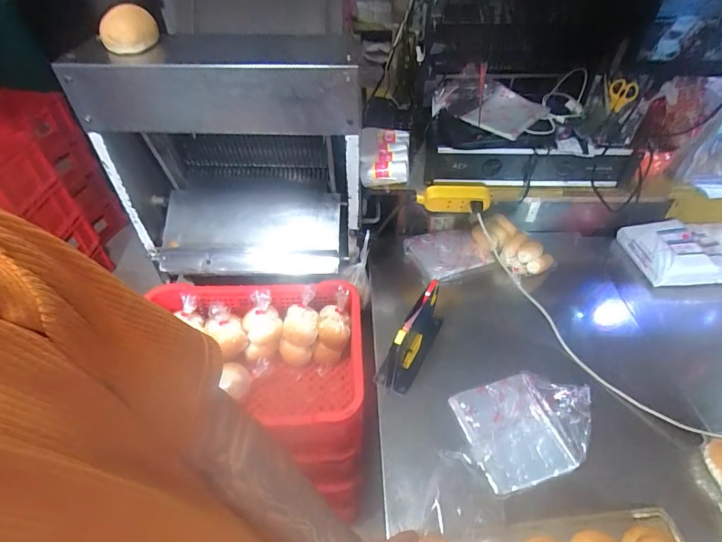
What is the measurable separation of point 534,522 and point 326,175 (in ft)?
2.754

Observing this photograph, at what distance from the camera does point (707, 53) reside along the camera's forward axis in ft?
2.175

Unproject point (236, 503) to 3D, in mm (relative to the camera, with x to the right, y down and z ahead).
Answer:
(-124, 231, 400)

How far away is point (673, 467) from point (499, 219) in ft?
2.073

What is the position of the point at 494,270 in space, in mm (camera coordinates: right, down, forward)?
(340, -2, 1025)

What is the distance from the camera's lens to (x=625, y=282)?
1055mm

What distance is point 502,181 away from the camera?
92.9 cm

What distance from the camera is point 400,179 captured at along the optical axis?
91.7cm

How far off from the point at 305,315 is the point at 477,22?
0.742 metres

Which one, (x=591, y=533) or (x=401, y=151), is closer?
(x=591, y=533)

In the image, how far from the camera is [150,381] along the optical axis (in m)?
0.328

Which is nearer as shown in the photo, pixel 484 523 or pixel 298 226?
pixel 484 523

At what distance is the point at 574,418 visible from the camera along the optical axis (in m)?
0.727

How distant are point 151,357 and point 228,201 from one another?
2.727ft

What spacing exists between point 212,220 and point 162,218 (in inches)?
5.65

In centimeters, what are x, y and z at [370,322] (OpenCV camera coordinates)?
(2.4, 13.4, 103.9)

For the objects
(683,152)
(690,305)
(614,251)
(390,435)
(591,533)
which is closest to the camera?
(591,533)

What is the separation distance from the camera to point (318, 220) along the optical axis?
41.29 inches

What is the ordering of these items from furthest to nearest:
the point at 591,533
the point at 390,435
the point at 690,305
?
the point at 690,305
the point at 390,435
the point at 591,533

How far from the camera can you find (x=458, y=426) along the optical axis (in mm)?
740

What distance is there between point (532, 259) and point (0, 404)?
0.988 meters

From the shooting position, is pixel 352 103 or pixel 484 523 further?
pixel 352 103

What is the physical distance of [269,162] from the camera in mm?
1075
